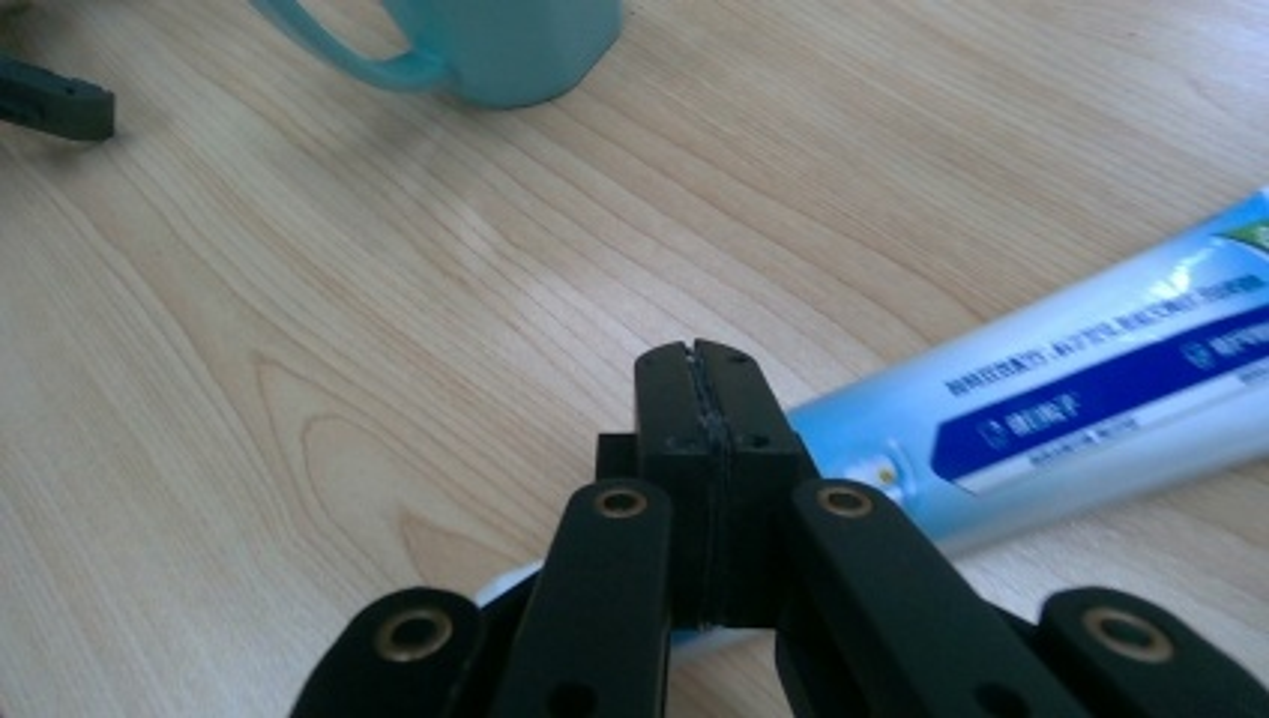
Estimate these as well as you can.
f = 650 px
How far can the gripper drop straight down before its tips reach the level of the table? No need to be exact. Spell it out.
Five centimetres.
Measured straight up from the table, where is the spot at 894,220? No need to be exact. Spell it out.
Zero centimetres.
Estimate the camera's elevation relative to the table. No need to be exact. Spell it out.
Sixteen centimetres.
